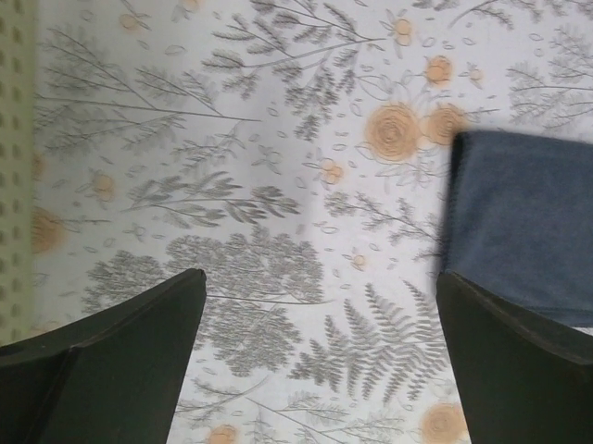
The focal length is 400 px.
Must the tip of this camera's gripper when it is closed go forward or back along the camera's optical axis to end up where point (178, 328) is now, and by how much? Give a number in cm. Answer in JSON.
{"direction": "back", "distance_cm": 2.2}

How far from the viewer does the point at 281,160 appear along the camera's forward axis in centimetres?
27.0

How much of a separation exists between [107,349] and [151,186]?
18.8cm

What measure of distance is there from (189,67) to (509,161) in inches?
9.31

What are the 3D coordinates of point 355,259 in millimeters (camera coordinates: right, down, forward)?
(43, 27, 285)

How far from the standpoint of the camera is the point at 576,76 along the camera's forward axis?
29.2 centimetres

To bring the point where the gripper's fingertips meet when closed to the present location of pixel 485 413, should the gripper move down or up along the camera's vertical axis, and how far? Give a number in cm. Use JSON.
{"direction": "down", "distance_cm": 3.0}

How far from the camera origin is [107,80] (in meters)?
0.249

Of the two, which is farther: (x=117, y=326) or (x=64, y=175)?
(x=64, y=175)

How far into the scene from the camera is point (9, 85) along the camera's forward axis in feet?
0.701

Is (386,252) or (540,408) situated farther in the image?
(386,252)

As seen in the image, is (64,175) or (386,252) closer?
(64,175)

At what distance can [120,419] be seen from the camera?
9.3 centimetres

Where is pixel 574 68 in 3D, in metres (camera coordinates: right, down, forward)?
(0.215, -0.119, 0.291)

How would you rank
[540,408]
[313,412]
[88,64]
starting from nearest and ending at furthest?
[540,408] → [88,64] → [313,412]

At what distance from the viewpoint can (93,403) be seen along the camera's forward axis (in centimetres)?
8.2

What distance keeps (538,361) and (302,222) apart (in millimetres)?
208

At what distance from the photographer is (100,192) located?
0.257m

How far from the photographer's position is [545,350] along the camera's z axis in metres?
0.073

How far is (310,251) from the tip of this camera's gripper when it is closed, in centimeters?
13.1

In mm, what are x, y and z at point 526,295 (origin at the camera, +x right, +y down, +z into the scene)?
(185, 59, 305)

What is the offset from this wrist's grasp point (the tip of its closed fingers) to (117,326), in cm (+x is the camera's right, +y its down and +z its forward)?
(-5.0, 0.3, -5.6)

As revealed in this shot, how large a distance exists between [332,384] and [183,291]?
0.202m

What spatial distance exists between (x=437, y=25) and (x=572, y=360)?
268 millimetres

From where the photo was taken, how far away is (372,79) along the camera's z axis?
0.891 feet

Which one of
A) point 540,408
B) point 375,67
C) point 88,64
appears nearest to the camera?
point 540,408

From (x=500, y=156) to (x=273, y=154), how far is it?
170 mm
